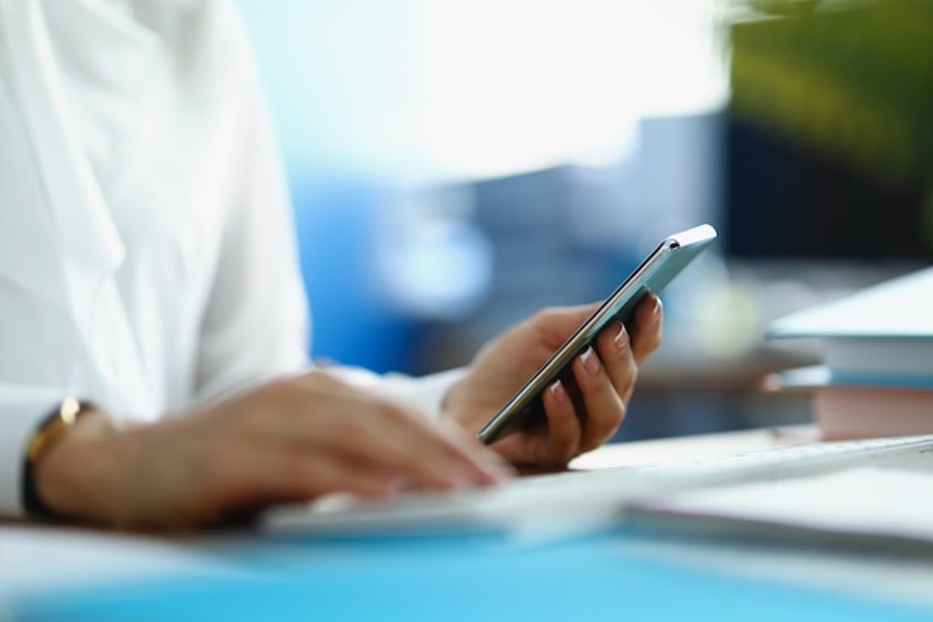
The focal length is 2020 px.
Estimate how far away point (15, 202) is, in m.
1.238
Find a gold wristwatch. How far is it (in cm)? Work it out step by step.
Location: (42, 445)
Edge pixels: (26, 512), (69, 397)
Span in the image = √((69 − 26)² + (512 − 397)²) = 123 px
Real span ≈ 5.0 cm
Distance = focal length × real span / span in the image = 2020 × 5.0 / 123 = 82.1 cm
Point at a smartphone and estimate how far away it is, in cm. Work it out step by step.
Location: (590, 328)
Edge pixels: (483, 442), (704, 224)
Span in the image = √((704 − 483)² + (442 − 224)²) = 310 px
Real span ≈ 15.3 cm
Distance = focal length × real span / span in the image = 2020 × 15.3 / 310 = 99.7 cm
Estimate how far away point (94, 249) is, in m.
1.249
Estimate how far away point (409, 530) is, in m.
0.730
